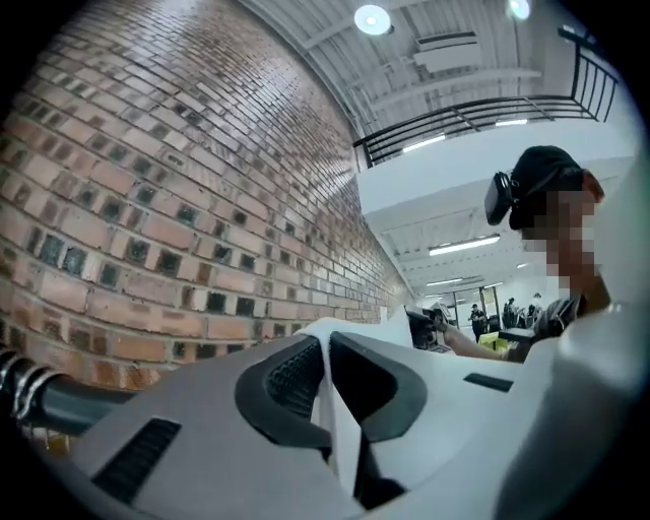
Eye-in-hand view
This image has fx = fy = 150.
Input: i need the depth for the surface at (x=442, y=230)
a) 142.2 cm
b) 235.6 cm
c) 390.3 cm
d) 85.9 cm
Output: b
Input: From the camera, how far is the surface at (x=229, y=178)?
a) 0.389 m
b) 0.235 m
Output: a
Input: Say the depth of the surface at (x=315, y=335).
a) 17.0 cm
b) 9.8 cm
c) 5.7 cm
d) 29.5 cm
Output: b
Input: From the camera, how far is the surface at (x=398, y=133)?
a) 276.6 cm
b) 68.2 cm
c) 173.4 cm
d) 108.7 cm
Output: c
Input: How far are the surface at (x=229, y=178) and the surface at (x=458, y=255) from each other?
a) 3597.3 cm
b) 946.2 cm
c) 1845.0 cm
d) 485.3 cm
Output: d
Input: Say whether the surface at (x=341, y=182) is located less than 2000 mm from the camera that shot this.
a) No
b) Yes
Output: b
